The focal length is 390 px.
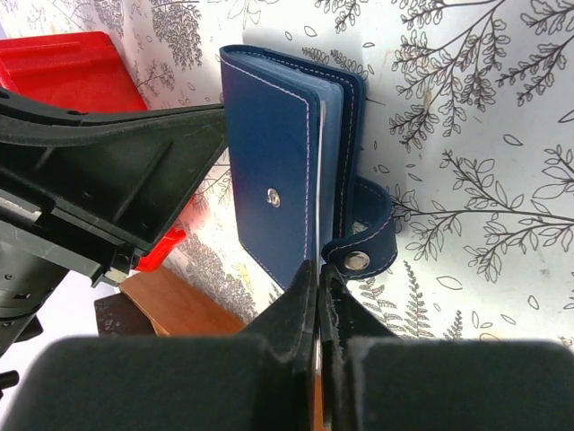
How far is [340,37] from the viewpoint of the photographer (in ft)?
0.463

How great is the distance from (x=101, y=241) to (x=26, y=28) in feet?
1.442

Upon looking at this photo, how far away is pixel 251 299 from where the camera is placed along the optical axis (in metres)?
0.295

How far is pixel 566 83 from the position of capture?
0.092 metres

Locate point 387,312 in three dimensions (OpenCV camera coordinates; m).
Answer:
(0.048, 0.046, 0.180)

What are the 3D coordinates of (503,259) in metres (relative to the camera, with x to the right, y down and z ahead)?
(0.072, 0.015, 0.123)

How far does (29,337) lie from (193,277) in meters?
0.138

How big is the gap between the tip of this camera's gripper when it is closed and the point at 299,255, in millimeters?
19

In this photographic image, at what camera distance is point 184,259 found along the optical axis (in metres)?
0.380

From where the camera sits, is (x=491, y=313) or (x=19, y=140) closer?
(x=491, y=313)

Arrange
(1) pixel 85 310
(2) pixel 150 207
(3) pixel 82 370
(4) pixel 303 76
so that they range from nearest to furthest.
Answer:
(3) pixel 82 370, (4) pixel 303 76, (2) pixel 150 207, (1) pixel 85 310

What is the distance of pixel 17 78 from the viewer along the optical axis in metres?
0.262

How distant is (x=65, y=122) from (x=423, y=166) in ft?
0.565

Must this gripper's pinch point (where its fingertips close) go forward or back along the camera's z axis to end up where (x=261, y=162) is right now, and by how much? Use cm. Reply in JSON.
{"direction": "forward", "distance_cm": 1.9}

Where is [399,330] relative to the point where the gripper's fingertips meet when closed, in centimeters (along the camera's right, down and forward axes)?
(4.0, 3.4, 2.9)

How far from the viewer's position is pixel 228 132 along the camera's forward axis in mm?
186

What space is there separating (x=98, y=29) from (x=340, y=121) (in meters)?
0.271

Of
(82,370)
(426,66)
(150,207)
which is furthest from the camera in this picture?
(150,207)

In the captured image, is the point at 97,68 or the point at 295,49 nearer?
the point at 295,49

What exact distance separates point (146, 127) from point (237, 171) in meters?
0.047

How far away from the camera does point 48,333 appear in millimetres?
797

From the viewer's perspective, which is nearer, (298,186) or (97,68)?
(298,186)

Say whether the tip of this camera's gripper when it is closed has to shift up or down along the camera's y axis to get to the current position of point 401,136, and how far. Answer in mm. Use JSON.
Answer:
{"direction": "up", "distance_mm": 49}

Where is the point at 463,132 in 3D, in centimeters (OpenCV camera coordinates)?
(5.6, -2.6, 11.8)

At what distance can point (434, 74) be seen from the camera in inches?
4.66

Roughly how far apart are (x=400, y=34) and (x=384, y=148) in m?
0.040

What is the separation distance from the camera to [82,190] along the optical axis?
0.193 metres
